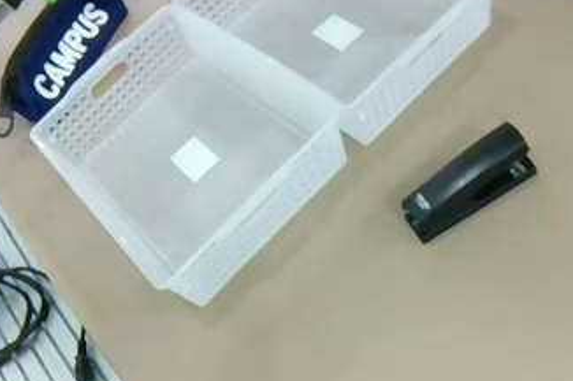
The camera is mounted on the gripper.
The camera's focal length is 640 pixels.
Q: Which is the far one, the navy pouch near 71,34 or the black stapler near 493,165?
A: The navy pouch
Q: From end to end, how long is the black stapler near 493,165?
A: Approx. 0.116 meters
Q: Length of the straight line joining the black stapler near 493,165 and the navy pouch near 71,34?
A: Approx. 0.570 meters
